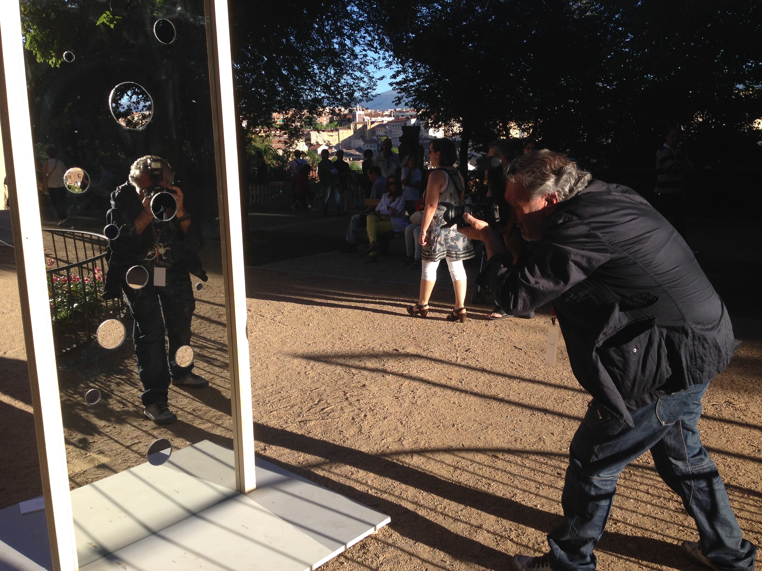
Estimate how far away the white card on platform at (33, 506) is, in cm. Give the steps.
Edge pixels: (19, 508), (44, 502)
True size: about 12.5 cm
Apparent size = sqrt((44 - 19)^2 + (508 - 502)^2) = 26 px
Focal length: about 630 px
Depth = focal length * true size / apparent size = 630 * 12.5 / 26 = 302.9 cm
